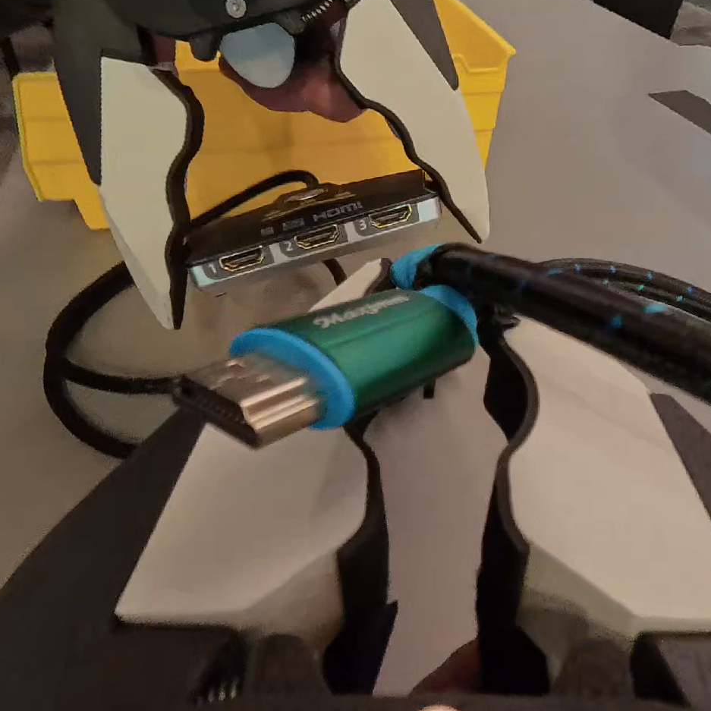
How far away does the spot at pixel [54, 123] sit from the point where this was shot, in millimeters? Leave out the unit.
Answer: 355
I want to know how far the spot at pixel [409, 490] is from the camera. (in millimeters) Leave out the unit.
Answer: 257
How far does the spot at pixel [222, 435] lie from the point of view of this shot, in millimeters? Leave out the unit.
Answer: 90
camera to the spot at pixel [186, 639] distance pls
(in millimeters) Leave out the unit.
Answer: 65
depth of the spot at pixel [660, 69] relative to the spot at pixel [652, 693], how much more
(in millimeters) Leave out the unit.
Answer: 578
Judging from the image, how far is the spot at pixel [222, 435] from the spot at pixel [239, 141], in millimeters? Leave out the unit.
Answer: 317
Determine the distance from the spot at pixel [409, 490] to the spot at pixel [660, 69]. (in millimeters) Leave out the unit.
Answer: 630
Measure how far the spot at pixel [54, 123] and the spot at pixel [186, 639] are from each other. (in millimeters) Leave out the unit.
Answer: 360
